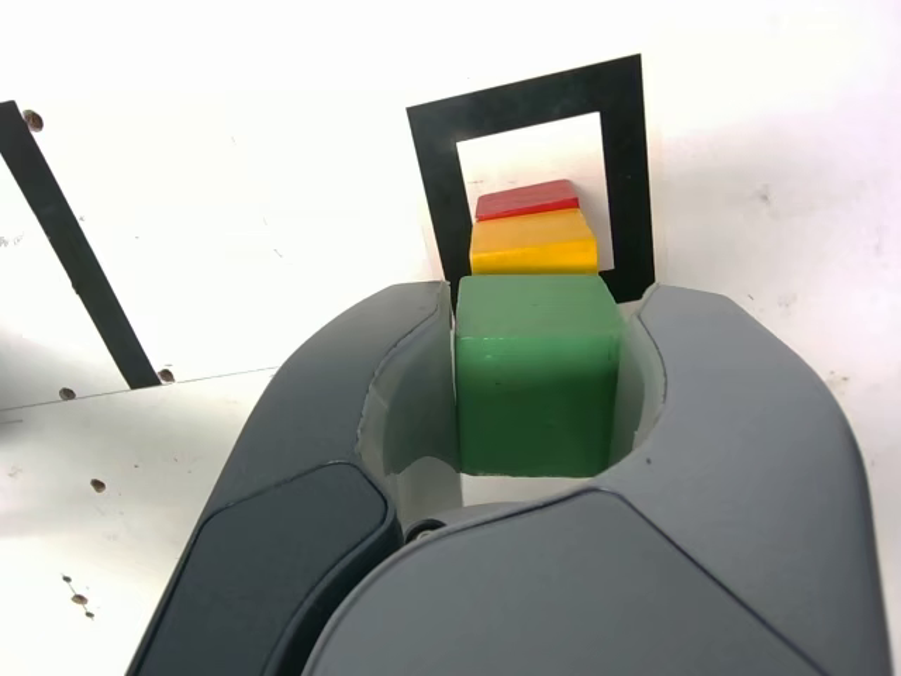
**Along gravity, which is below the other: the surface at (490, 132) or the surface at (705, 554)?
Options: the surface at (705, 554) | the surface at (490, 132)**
the surface at (490, 132)

